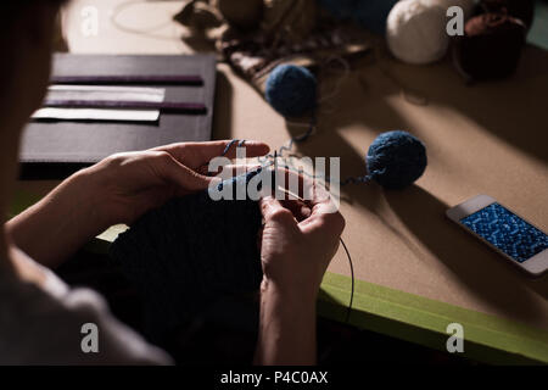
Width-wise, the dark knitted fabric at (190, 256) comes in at 145 mm.
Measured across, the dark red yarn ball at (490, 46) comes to 85 mm.
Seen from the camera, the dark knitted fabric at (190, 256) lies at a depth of 741 mm.
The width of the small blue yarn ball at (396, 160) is 66 mm.
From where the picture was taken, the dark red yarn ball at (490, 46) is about 906 mm away.
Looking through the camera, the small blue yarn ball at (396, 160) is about 773 mm away.
